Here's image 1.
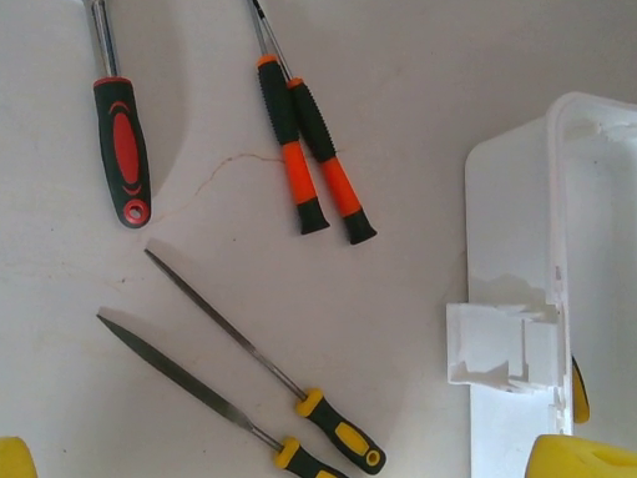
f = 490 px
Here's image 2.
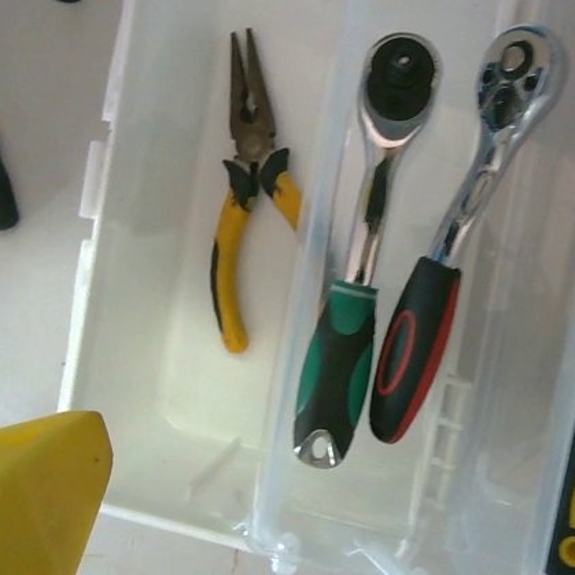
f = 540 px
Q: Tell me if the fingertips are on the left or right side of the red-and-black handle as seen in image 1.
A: right
